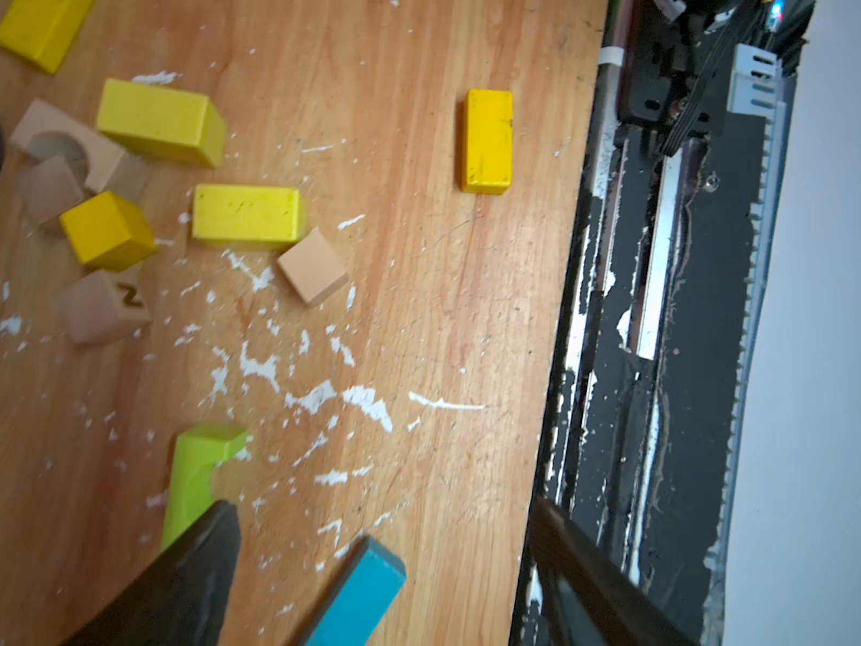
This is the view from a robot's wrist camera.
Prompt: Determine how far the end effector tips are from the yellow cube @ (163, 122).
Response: Approximately 22.7 cm.

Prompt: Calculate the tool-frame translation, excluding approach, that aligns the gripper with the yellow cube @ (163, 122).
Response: 12.5 cm left; 8.6 cm up.

